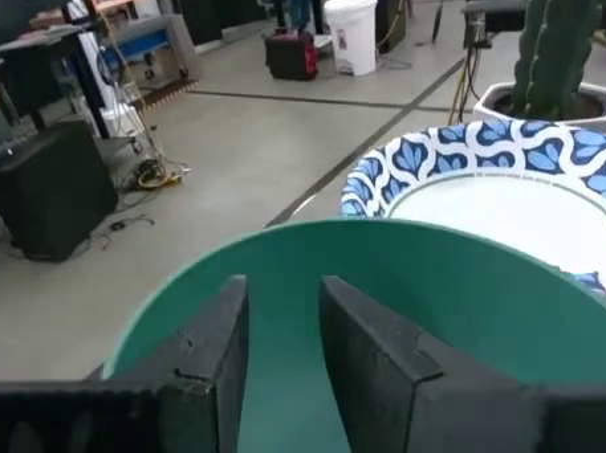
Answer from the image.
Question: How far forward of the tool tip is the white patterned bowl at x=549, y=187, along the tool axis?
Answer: I'd say 7.0 in.

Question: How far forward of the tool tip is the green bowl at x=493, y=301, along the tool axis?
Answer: I'd say 1.5 in.

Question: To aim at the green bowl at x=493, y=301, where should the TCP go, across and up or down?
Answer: 3.1 in right and 1.0 in down.

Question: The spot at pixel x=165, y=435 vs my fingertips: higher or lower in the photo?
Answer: In the photo, the spot at pixel x=165, y=435 appears lower than the fingertips.

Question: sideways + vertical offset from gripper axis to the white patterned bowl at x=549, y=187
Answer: It's 7.6 in right and 0.8 in down in the gripper's frame.

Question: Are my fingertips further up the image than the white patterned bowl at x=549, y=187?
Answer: No.

